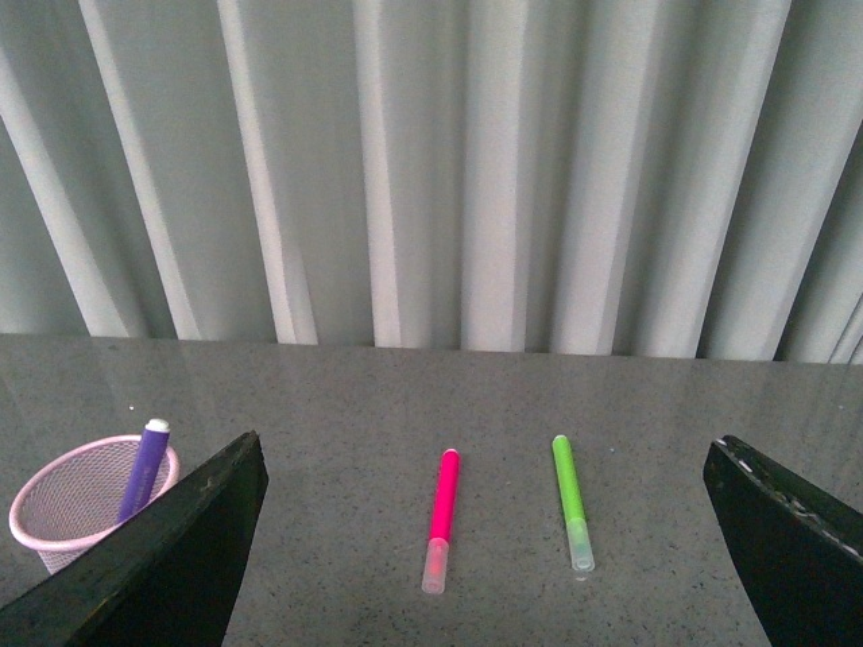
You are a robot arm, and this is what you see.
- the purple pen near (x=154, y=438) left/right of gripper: Left.
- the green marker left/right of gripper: Right.
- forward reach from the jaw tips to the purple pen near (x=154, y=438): 13.7 cm.
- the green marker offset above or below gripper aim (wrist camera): Down by 26.0 cm.
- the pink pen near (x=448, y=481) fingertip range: 35.6 cm.
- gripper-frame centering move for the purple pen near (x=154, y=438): Left by 15.4 cm; down by 11.9 cm.
